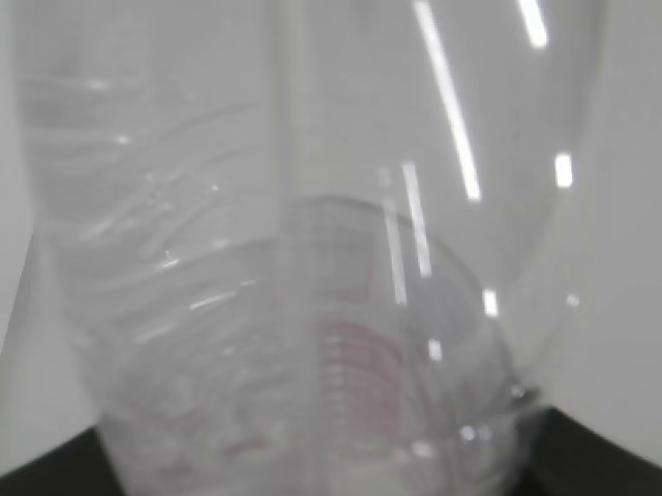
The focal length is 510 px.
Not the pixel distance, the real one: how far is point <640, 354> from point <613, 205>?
about 0.113 m
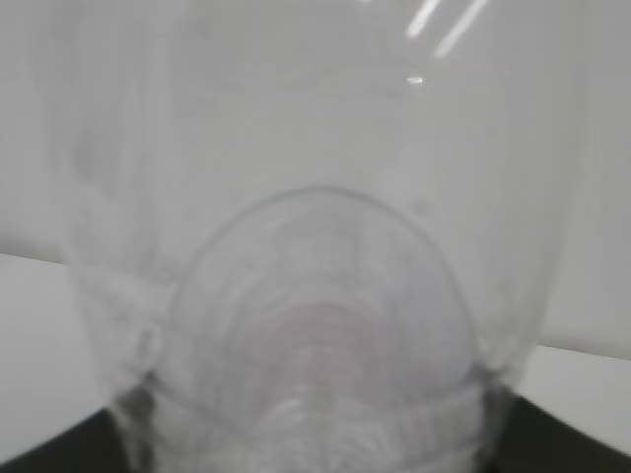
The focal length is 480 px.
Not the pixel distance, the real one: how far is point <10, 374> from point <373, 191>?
about 0.284 m
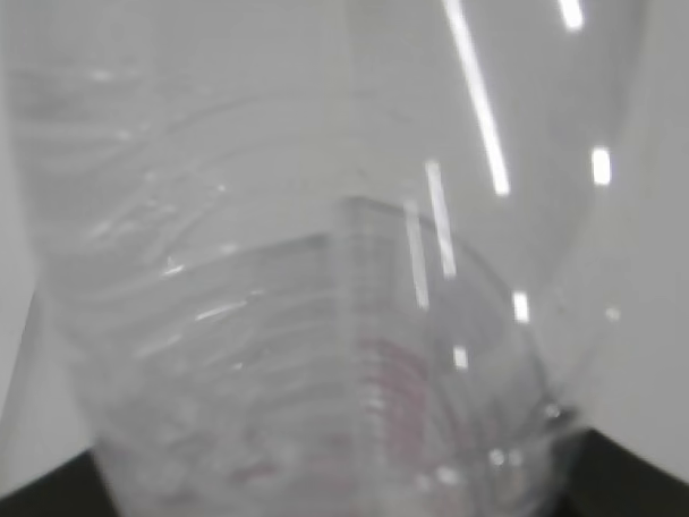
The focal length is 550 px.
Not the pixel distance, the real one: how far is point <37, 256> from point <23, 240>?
about 0.026 m
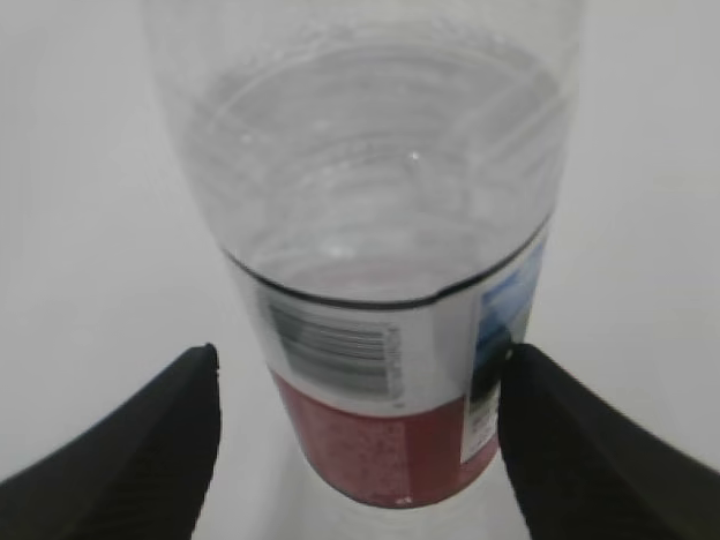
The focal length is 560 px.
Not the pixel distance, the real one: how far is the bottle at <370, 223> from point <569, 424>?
about 0.186 m
